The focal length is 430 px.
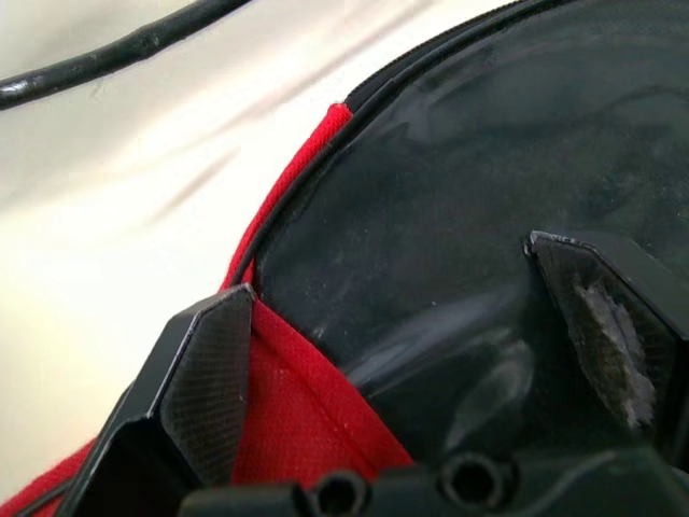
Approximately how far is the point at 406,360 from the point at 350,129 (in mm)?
61

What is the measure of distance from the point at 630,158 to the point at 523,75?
35 mm

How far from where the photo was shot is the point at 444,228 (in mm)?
106

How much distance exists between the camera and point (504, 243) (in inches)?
4.08

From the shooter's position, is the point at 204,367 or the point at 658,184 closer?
the point at 204,367

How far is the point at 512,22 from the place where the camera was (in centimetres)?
11.6

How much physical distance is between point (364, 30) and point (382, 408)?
12.4 cm

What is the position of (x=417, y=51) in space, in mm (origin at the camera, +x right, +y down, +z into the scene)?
(24, -64, 129)

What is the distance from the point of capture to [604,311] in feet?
0.242

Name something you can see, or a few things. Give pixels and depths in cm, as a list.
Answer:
- paddle [475,194]: 10.9 cm

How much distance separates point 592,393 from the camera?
0.294 ft

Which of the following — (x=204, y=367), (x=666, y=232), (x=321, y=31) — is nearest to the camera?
(x=204, y=367)

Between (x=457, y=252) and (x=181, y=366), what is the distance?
6.7 centimetres

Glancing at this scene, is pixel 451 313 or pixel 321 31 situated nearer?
pixel 451 313

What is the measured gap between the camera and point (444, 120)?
113mm

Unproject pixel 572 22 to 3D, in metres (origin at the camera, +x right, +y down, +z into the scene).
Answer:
(0.064, -0.065, 0.115)

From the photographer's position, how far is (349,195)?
0.360ft

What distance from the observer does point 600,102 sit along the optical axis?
0.110 metres
